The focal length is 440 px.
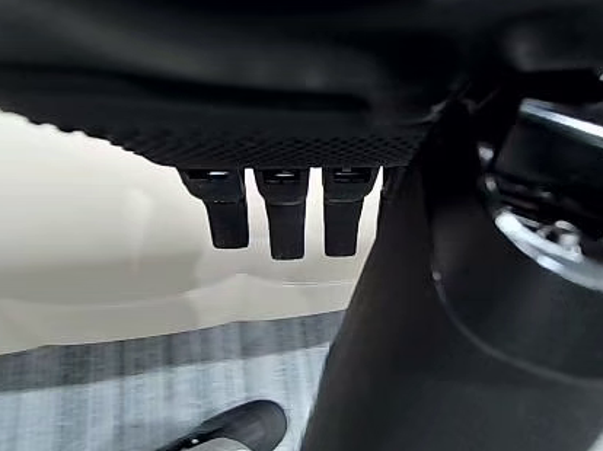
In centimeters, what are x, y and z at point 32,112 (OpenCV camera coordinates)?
(-4.0, -1.7, 6.8)

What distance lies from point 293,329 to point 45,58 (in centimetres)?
62.6

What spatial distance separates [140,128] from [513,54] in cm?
5.5

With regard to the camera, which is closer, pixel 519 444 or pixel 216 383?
pixel 519 444

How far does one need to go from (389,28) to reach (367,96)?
1.1cm

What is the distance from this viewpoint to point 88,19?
53mm

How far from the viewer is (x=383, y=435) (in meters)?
0.073

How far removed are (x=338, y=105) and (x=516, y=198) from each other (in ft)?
0.090

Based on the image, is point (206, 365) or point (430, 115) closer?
point (430, 115)

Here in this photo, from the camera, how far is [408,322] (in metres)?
0.064

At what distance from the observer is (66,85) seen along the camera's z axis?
63 millimetres

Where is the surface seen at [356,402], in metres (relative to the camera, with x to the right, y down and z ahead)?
(0.009, 0.030, 0.076)

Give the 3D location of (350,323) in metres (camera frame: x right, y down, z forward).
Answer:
(0.009, 0.018, 0.079)

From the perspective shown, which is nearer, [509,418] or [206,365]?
[509,418]

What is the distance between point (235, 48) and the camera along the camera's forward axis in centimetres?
5.5

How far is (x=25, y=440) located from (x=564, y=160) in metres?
0.720

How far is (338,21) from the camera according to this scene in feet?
0.166

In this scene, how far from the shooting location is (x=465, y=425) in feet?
0.212

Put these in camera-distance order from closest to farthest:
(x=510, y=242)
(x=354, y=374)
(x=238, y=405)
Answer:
(x=510, y=242), (x=354, y=374), (x=238, y=405)

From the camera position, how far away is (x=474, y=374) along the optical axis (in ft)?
0.197

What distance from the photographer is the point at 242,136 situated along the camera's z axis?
73 mm

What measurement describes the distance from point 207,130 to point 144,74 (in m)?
0.013

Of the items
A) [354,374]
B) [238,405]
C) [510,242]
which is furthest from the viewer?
[238,405]
